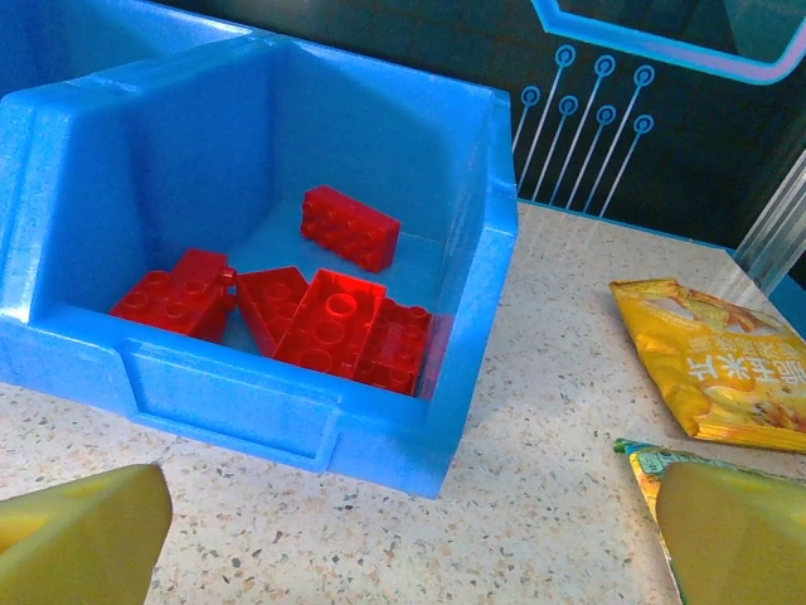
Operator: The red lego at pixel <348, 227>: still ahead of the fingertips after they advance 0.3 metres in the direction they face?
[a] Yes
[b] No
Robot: [b] No
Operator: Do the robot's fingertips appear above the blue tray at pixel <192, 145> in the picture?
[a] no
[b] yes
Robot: [a] no
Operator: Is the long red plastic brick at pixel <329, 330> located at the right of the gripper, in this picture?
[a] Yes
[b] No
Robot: [b] No
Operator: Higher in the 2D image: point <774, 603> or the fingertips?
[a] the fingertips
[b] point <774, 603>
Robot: [a] the fingertips
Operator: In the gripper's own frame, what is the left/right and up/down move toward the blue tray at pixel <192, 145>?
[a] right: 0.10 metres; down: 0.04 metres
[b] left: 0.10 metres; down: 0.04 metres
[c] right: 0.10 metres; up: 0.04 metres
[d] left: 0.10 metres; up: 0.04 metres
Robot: [d] left: 0.10 metres; up: 0.04 metres
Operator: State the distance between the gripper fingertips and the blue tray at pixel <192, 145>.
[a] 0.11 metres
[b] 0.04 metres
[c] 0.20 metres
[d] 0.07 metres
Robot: [c] 0.20 metres
